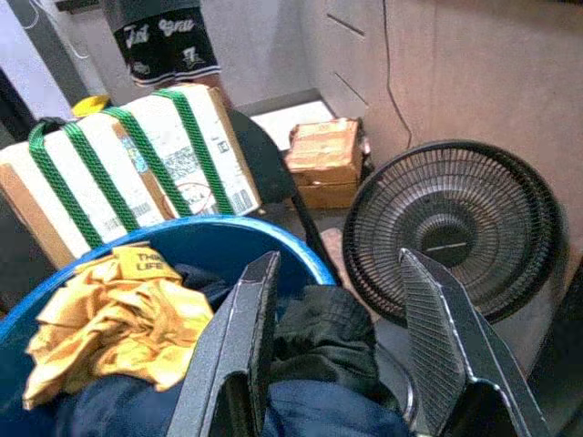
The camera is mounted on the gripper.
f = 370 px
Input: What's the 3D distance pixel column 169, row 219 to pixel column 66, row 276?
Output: 119 millimeters
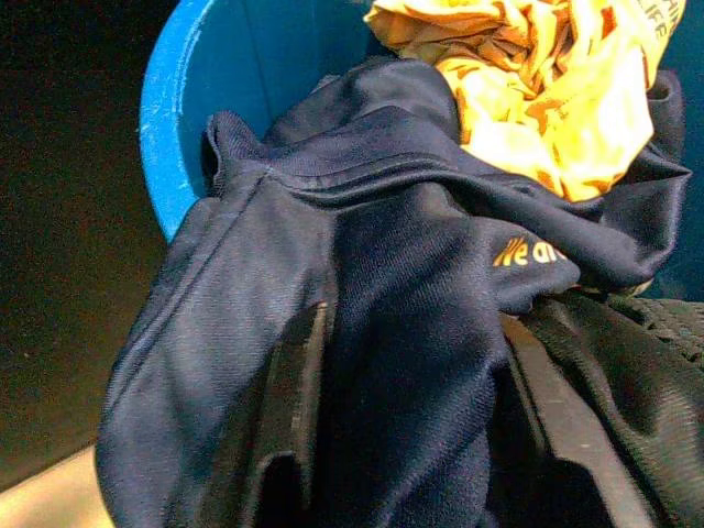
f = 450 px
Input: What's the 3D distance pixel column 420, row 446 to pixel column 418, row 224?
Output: 62 millimeters
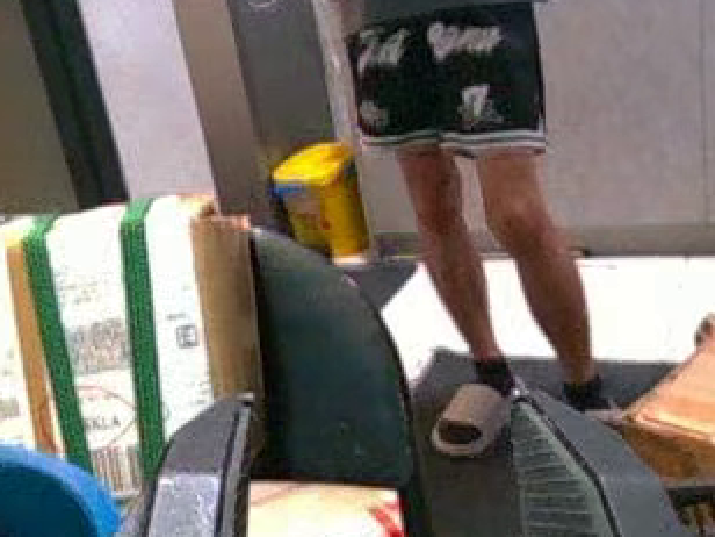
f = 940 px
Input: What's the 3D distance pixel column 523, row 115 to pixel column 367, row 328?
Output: 660 millimeters
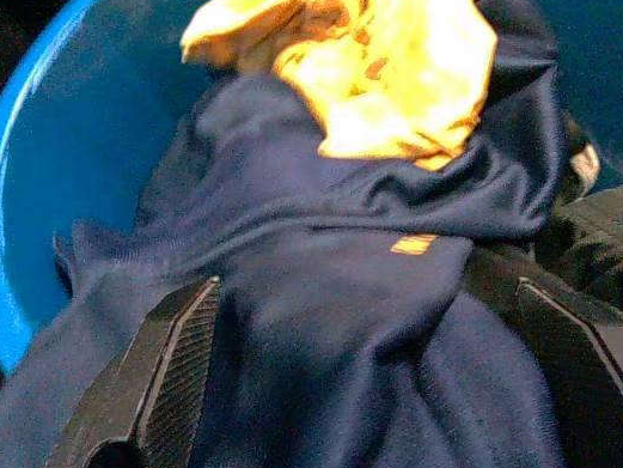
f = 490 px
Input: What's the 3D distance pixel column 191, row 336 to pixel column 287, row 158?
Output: 112 millimeters
